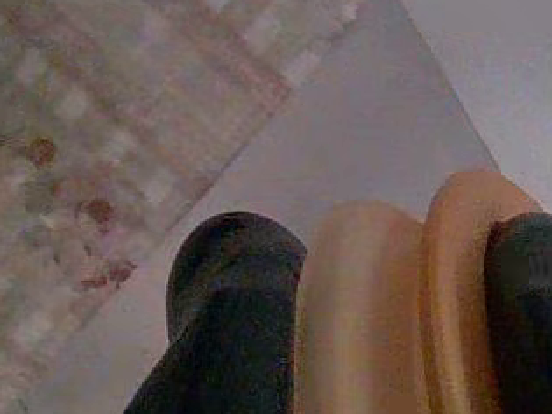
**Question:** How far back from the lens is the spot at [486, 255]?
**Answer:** 8.1 cm

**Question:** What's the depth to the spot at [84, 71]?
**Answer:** 65.1 cm

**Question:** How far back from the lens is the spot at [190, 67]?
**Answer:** 64.8 cm

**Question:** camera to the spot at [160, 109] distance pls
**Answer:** 65.2 cm

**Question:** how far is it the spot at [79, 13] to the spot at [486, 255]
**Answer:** 62.2 cm

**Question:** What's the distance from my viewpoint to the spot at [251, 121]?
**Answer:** 65.1 cm

